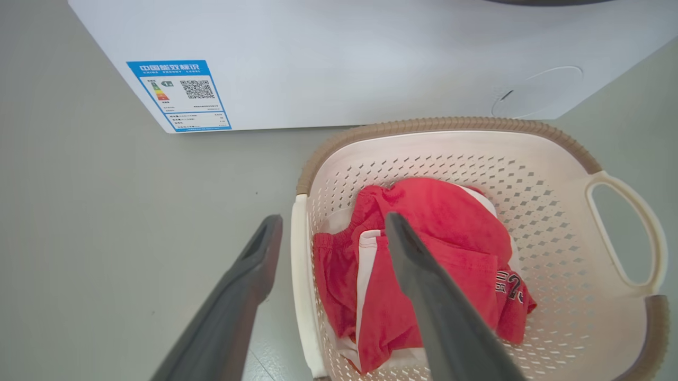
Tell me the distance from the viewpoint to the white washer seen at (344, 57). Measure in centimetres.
roughly 24.2 centimeters
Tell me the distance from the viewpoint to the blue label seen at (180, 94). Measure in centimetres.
roughly 26.0 centimeters
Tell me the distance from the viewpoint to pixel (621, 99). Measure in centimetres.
roughly 48.6 centimeters
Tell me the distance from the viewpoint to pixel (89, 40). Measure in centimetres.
roughly 37.7 centimeters
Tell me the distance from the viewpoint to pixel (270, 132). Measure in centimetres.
roughly 35.6 centimeters
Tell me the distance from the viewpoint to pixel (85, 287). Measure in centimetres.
roughly 26.9 centimeters
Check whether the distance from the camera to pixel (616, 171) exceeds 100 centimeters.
no
